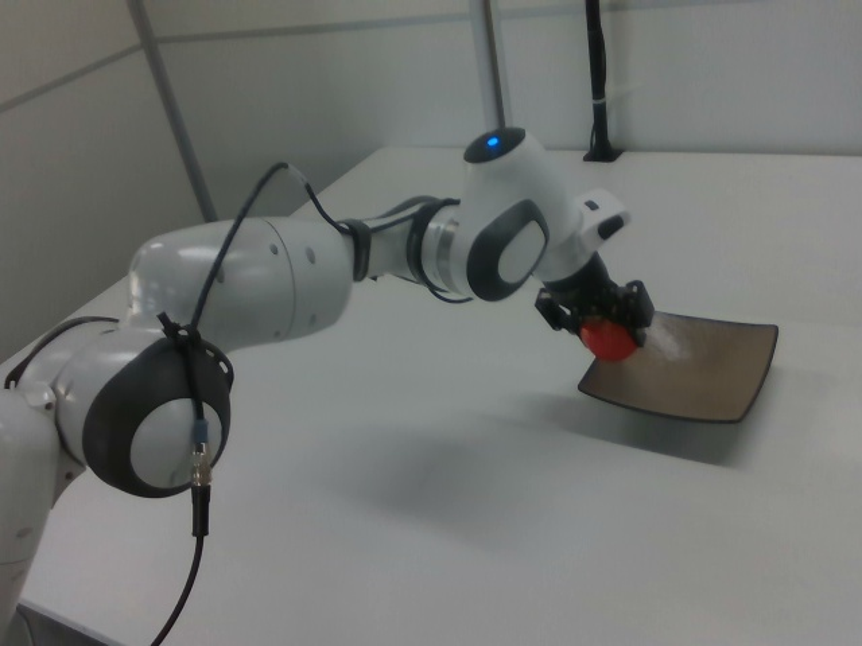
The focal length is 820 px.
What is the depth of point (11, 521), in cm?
56.9
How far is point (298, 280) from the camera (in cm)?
66.8
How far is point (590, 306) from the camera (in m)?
0.990
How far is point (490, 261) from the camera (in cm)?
81.9
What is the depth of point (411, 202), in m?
0.916
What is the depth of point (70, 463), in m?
0.621
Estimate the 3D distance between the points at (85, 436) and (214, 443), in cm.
8.8
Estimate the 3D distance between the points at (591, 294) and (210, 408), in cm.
51.3
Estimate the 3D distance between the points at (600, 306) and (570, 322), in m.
0.058
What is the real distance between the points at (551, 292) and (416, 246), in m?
0.191
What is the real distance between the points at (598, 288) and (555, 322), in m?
0.111
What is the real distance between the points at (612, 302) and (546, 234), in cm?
17.1
